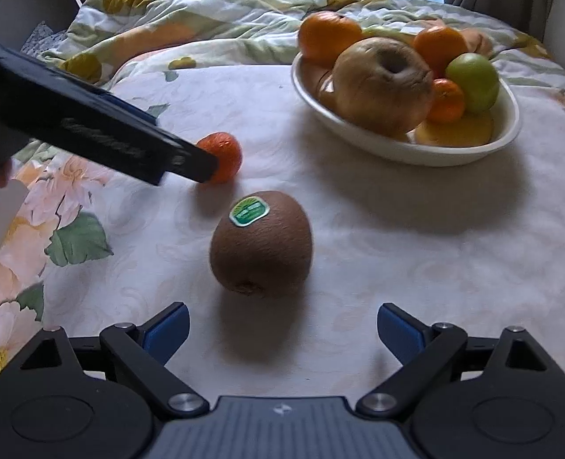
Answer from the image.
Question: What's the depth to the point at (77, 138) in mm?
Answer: approx. 104 millimeters

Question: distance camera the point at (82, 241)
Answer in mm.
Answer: approx. 208 millimeters

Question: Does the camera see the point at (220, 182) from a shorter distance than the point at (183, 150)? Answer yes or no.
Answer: no

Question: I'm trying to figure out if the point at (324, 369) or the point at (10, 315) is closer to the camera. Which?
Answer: the point at (324, 369)

